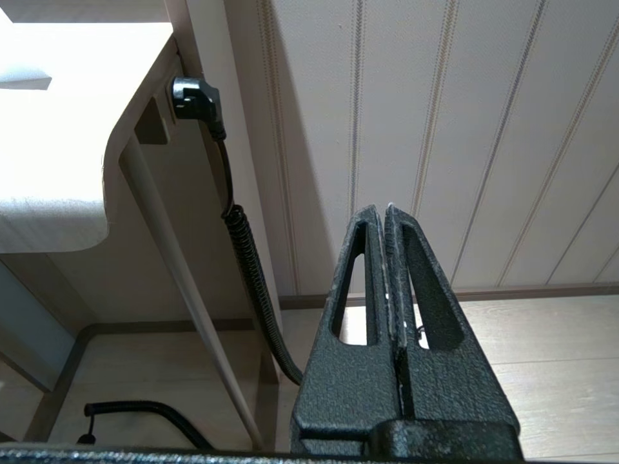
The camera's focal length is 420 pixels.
Please identify which of point (590, 77) and point (570, 291) is nearest the camera. point (590, 77)
how far is it point (62, 331) to point (618, 414)
Measure in m. roughly 1.605 m
What's the depth of point (327, 86) in this frame, in m? roughly 0.692 m
Say the depth of point (62, 331). Measure in m. roughly 1.261 m
Looking at this photo, what's the depth of point (618, 414), in m? roughly 1.063 m
